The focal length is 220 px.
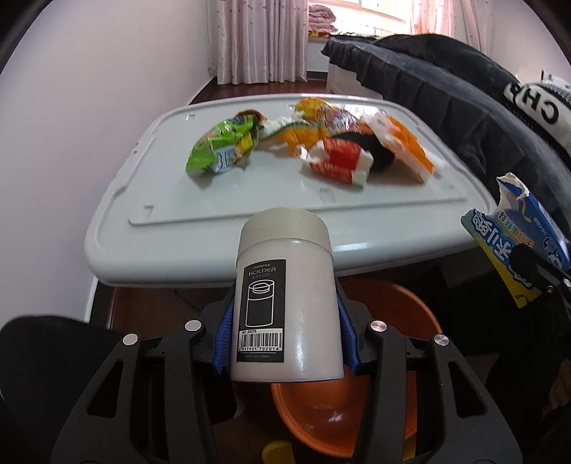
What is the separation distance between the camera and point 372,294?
28.8cm

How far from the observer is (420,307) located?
250 millimetres

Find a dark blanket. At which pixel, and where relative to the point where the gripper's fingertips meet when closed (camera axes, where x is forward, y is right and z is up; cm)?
(446, 89), offset (19.1, 36.8, 36.4)

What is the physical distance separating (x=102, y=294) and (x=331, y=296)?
684 millimetres

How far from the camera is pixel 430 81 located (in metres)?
0.361

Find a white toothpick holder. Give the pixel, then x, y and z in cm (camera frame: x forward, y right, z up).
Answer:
[286,303], at (7.6, 0.0, -2.5)

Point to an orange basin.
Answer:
[357,421]

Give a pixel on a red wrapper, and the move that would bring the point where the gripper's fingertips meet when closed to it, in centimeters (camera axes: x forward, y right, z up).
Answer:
(339, 161), offset (12.5, 6.5, 12.3)

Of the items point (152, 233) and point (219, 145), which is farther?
point (219, 145)

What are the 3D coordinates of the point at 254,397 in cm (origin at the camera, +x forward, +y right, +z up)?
(37.7, -7.0, -36.0)

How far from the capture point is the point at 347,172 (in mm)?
253

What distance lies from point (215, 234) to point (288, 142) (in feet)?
0.546

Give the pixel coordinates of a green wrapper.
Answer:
(221,146)

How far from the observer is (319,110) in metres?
0.321

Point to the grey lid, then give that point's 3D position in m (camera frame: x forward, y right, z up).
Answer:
(143, 186), at (0.267, -0.211, 0.068)

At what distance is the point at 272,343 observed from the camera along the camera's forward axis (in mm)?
67

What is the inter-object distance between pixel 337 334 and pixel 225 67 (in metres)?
2.121

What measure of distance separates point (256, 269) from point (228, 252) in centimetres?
12.0

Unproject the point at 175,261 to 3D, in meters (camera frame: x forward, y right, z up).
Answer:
(0.191, -0.107, -0.028)

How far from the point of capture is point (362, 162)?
24.3 centimetres

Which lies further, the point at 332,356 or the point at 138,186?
the point at 138,186

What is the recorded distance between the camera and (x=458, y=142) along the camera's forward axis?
1.096 ft

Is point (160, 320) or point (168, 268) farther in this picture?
point (160, 320)
